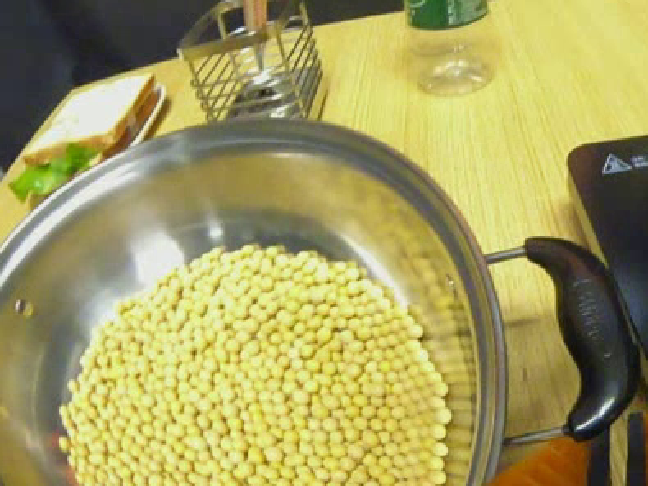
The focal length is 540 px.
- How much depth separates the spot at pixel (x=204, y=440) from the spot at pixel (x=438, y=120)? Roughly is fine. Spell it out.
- twelve centimetres
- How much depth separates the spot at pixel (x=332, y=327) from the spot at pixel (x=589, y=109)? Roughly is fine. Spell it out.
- six centimetres
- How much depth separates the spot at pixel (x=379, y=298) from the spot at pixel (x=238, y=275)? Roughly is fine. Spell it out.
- four centimetres
